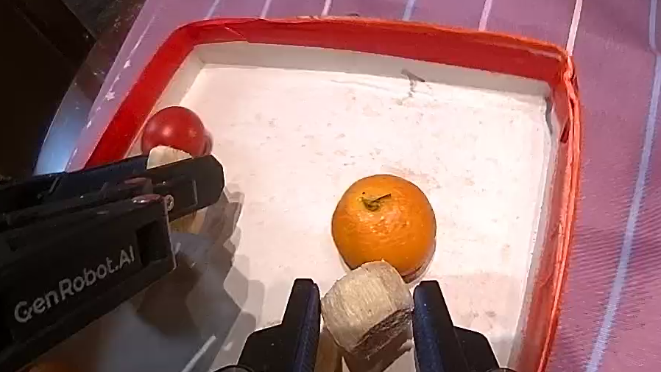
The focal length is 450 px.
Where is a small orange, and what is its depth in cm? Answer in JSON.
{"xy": [382, 217], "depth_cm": 13.8}
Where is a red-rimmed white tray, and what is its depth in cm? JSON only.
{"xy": [308, 107], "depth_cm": 20.8}
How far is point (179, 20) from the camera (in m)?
0.265
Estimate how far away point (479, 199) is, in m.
0.164
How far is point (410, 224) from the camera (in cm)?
13.8
